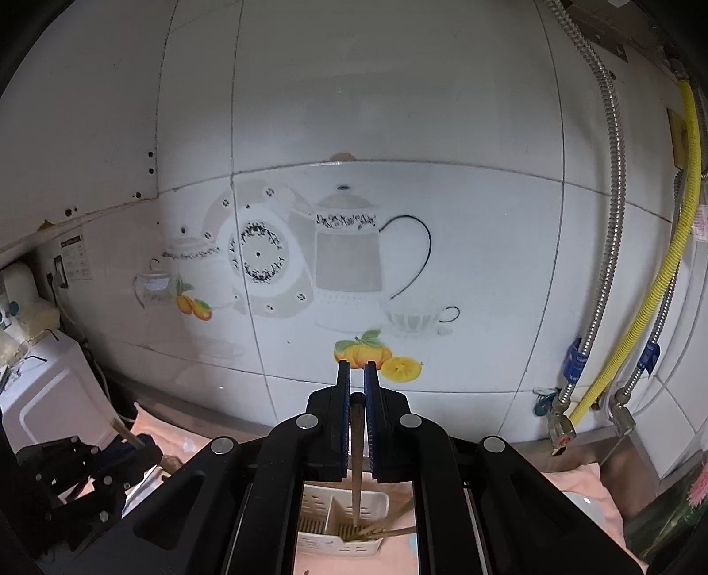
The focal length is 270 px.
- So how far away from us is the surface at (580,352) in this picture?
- About 21.5 centimetres
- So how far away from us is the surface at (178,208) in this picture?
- About 26.5 centimetres
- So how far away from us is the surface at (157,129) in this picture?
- About 22.4 centimetres
